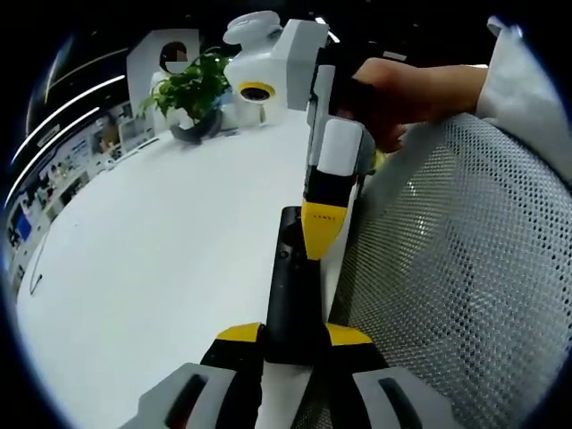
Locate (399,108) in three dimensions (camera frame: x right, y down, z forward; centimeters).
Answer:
(7.1, -8.4, 9.6)

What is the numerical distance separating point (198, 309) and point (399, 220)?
0.18 metres

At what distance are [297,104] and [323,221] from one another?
0.10m

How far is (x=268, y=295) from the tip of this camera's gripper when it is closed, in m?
0.03

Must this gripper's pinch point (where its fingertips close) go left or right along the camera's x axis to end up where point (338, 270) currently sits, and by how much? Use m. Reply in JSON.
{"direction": "right", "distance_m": 0.039}

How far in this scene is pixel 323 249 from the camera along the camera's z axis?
0.12 m

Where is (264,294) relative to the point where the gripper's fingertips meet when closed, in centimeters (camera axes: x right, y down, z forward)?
(-2.2, 0.1, 1.8)

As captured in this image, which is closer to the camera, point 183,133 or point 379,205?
point 379,205

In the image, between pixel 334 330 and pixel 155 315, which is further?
pixel 155 315

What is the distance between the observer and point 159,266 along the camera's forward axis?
15.9 centimetres

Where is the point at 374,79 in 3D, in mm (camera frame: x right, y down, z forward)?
(51, -97, 84)

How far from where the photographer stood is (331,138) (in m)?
0.08

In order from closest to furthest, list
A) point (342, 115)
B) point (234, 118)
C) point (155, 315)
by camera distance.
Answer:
point (342, 115)
point (155, 315)
point (234, 118)

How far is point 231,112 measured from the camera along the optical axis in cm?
49.1

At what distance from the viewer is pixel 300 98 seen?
0.393 feet

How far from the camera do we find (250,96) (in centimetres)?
11.6

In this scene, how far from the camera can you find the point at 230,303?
136mm

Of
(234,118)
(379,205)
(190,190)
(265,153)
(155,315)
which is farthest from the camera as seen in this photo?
(234,118)

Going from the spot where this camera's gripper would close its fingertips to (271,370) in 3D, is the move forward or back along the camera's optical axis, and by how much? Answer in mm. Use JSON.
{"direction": "back", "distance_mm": 25}

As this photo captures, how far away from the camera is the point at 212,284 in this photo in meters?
0.15

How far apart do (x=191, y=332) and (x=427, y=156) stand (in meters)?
0.24

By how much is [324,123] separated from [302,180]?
18.8cm

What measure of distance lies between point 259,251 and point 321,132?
0.12 meters

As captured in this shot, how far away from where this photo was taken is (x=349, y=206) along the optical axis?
0.708 ft

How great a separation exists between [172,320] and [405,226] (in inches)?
8.01

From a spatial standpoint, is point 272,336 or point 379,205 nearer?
point 272,336

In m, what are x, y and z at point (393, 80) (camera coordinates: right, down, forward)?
(0.064, -0.098, 0.082)
